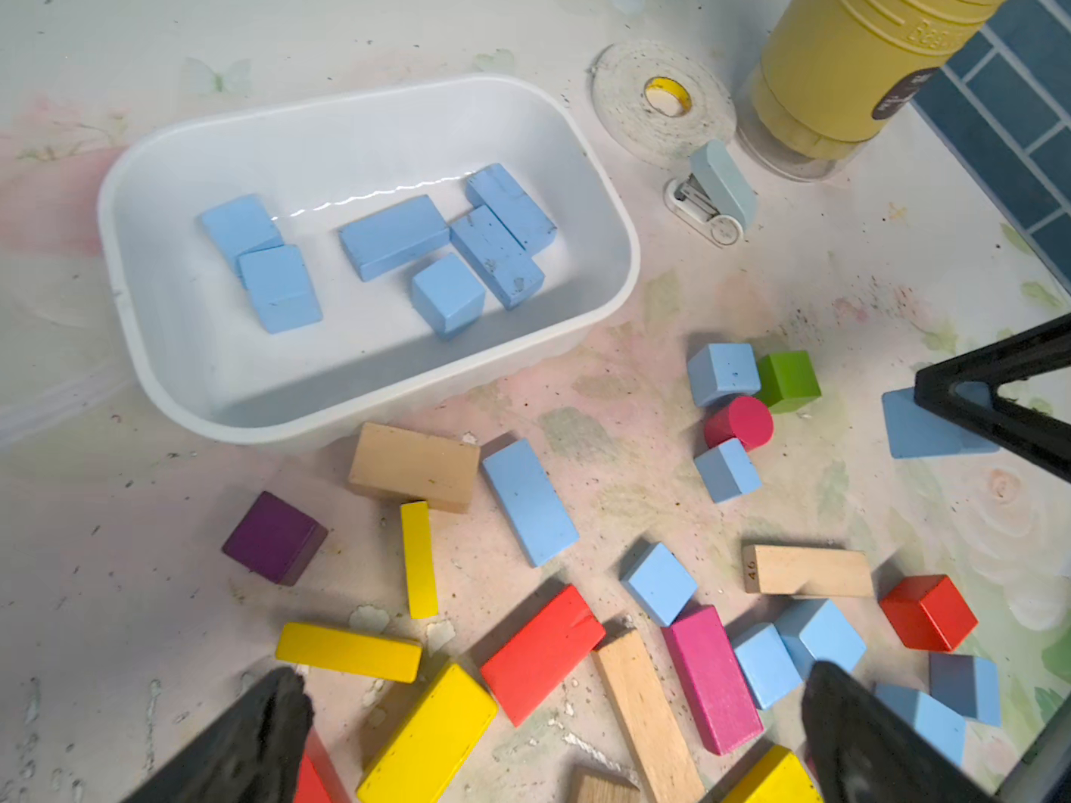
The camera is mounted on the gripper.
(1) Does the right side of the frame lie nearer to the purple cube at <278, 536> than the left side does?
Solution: no
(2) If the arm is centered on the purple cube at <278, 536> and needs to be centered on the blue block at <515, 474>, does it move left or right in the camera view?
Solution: right
